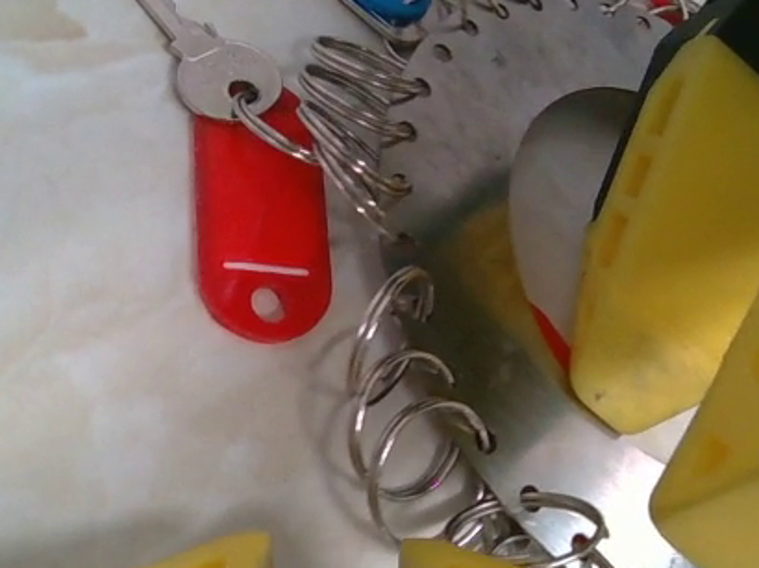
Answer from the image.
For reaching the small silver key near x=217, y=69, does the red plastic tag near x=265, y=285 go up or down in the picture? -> up
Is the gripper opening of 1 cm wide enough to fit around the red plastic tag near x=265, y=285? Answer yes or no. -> no
